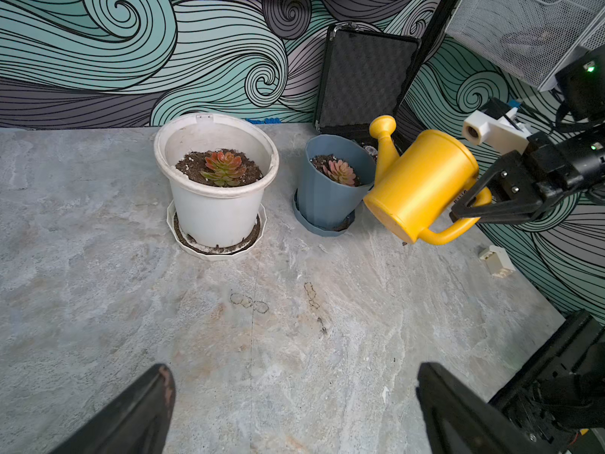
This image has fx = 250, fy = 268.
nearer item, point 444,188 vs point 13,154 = point 444,188
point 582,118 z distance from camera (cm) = 28.8
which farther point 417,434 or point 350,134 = point 350,134
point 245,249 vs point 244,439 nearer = point 244,439
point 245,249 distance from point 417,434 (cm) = 34.6
